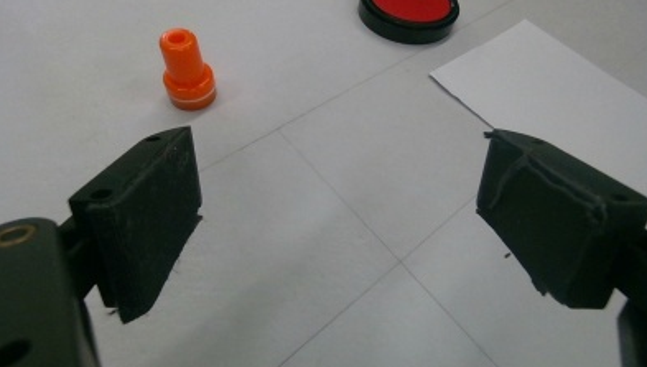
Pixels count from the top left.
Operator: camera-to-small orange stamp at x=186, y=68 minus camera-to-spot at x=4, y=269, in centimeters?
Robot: 11.9
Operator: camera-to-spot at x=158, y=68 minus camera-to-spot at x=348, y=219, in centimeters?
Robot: 3.9
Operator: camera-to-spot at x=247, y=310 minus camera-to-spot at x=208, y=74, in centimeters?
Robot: -4.7
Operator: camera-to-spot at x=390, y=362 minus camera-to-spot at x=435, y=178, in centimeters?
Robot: -4.7
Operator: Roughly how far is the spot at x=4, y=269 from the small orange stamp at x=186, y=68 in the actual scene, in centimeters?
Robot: 13.9
